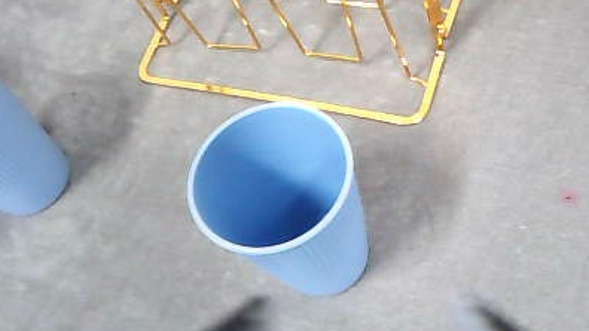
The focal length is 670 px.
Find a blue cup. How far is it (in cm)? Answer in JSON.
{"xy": [271, 183], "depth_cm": 39.0}
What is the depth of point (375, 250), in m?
0.41
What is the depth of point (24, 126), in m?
0.43
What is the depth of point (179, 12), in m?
0.49
